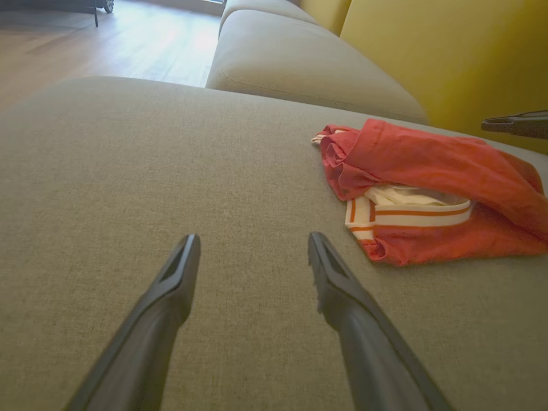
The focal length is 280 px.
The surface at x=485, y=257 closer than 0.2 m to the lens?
no
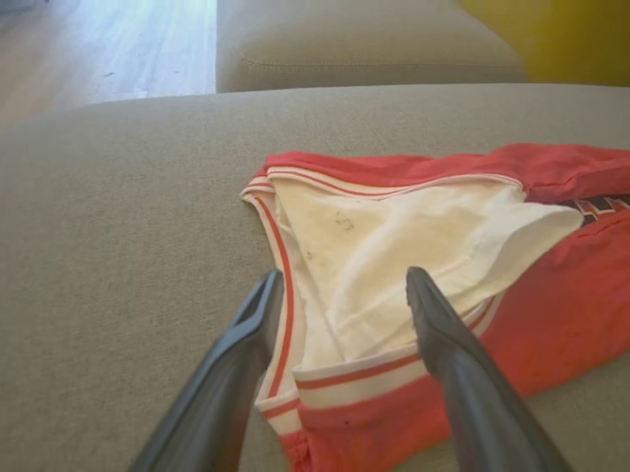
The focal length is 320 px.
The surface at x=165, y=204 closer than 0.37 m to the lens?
yes
